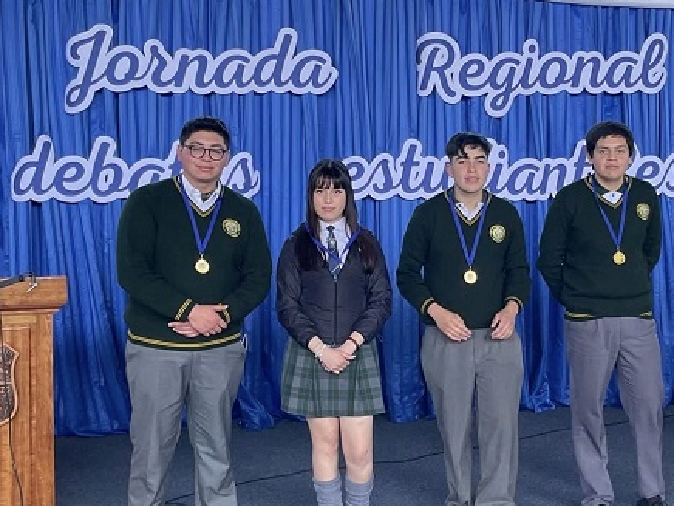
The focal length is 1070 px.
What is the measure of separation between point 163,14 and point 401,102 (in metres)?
1.39

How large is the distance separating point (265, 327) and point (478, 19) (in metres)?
2.16

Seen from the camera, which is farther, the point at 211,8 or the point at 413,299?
the point at 211,8

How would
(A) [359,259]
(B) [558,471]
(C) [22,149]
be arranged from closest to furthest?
1. (A) [359,259]
2. (B) [558,471]
3. (C) [22,149]

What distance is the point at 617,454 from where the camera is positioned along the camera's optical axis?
5066 mm

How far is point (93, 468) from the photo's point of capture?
5.08 meters

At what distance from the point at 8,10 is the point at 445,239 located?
3069 millimetres

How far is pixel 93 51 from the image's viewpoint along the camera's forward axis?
581 centimetres

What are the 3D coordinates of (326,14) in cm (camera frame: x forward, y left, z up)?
(601, 5, 133)

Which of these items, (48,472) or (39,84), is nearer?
(48,472)

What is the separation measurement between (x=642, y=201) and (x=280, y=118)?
257 cm

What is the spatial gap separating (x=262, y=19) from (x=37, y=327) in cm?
260

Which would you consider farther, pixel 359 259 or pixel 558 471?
pixel 558 471

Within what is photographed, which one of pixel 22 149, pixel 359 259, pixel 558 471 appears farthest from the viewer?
pixel 22 149

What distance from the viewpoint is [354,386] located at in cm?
361

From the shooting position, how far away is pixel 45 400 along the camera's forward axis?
402 cm

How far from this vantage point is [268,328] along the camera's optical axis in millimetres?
5943

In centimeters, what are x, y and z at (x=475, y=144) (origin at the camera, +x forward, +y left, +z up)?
(372, -49, 38)

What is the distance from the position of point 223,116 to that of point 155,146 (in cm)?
41

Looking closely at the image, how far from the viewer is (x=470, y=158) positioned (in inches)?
146

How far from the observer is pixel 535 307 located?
244 inches

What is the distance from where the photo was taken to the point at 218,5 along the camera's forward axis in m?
5.95

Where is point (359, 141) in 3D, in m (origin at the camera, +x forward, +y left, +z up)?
(6.09, -0.13, 0.63)
